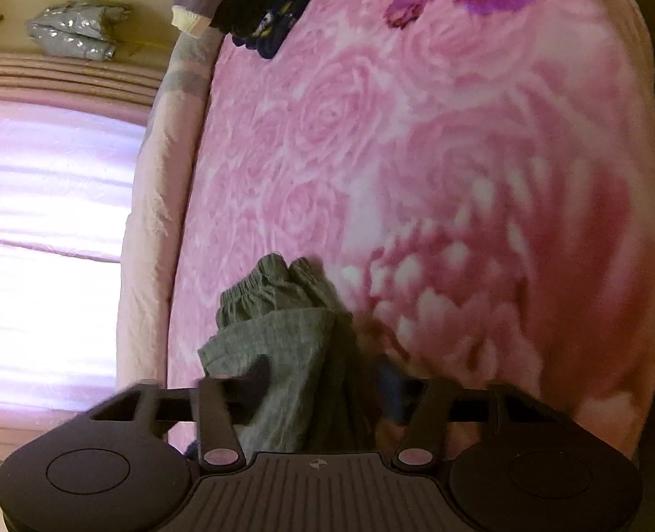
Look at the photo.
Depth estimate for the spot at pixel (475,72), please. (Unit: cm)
14.0 cm.
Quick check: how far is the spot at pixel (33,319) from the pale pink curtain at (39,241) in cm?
41.3 cm.
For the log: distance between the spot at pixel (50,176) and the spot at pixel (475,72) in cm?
189.3 cm.
